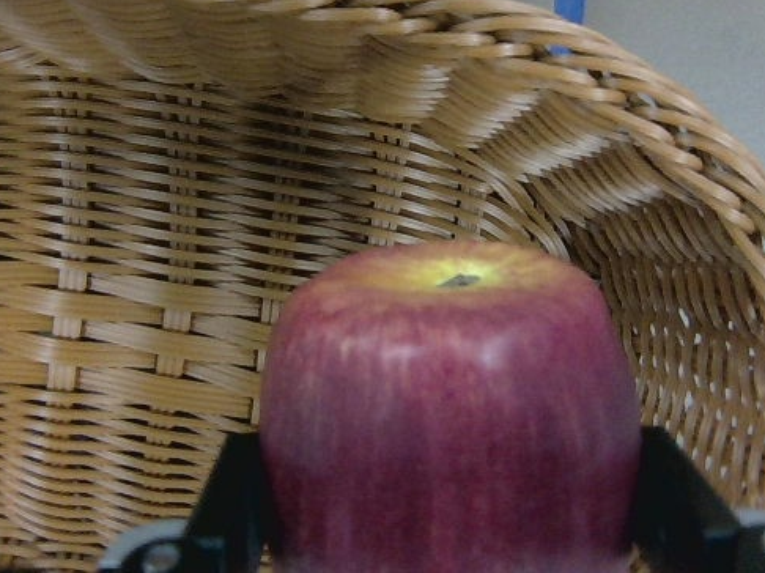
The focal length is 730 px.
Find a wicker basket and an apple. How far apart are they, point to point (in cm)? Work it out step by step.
Wicker basket: at (145, 117), depth ≈ 22.3 cm
Apple: at (450, 422), depth ≈ 12.4 cm
Gap in the image plane ≈ 10.5 cm
Depth gap = 22.3 - 12.4 = 9.9 cm
Distance = sqrt(gap in the image plane^2 + depth gap^2) = sqrt(10.5^2 + 9.9^2) = 14.4 cm
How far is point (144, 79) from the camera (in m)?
0.220
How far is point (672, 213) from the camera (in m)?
0.196
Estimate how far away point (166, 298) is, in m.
0.233
